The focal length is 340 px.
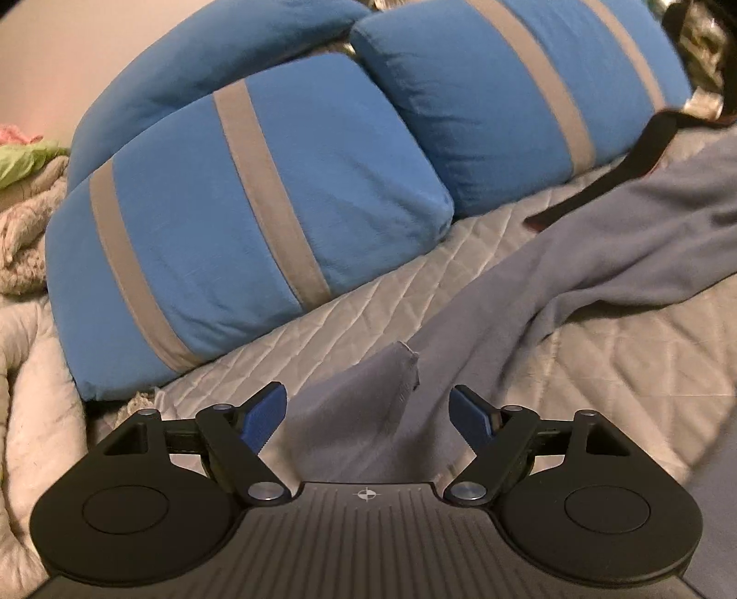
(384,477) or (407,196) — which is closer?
(384,477)

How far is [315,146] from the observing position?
356mm

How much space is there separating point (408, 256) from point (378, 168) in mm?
107

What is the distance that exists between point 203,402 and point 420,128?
420 mm

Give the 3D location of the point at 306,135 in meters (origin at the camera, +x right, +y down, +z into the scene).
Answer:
(-0.068, -0.200, 0.355)

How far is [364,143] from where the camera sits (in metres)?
0.36

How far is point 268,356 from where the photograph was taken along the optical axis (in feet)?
1.23

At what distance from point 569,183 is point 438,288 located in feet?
0.82

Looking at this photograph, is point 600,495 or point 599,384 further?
point 599,384

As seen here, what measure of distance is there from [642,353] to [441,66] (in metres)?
0.38

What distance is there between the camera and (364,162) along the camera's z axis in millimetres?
361

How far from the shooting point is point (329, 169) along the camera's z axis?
359 mm

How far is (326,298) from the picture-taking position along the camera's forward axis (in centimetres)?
40.8

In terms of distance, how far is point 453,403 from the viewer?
0.437 feet

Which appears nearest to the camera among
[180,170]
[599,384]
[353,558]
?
[353,558]

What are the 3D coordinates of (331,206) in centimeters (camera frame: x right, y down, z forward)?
(-3.8, -11.4, 36.5)

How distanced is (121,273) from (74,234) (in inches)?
4.63

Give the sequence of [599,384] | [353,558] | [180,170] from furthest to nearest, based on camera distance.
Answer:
[180,170]
[599,384]
[353,558]

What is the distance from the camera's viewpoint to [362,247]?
15.02 inches

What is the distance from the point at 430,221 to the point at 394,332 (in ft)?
0.48

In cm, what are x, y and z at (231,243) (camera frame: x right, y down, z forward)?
(-15.2, -7.5, 36.3)

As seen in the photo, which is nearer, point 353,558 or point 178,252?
point 353,558

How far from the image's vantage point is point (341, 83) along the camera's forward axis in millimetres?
365
